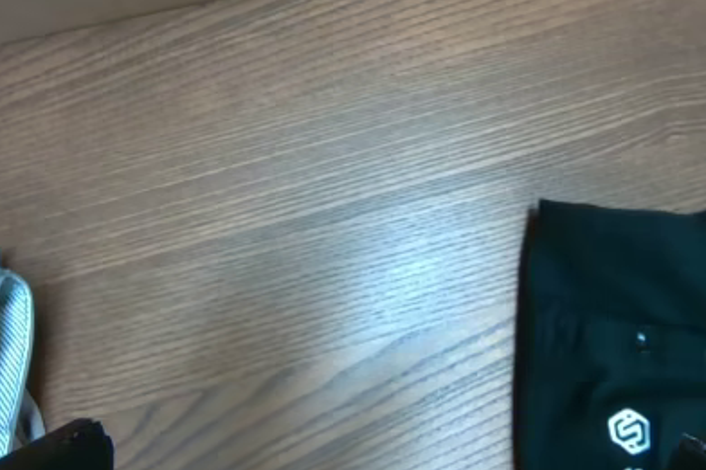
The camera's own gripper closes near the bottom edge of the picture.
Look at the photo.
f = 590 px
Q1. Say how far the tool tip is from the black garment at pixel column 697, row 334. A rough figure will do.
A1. about 33 cm

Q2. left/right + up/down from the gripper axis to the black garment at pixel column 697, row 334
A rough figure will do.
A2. 19 cm right, 14 cm down

